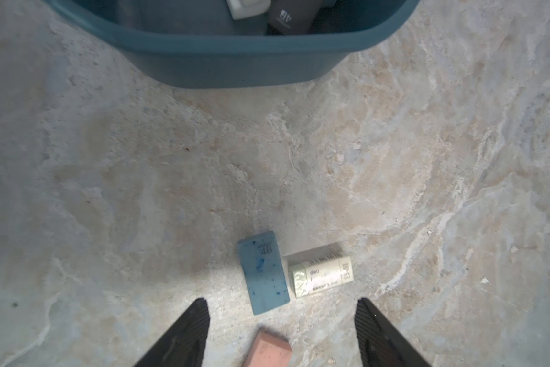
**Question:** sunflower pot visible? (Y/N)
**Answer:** N

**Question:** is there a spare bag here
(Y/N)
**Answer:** N

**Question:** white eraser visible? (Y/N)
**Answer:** Y

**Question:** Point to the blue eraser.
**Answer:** (262, 271)

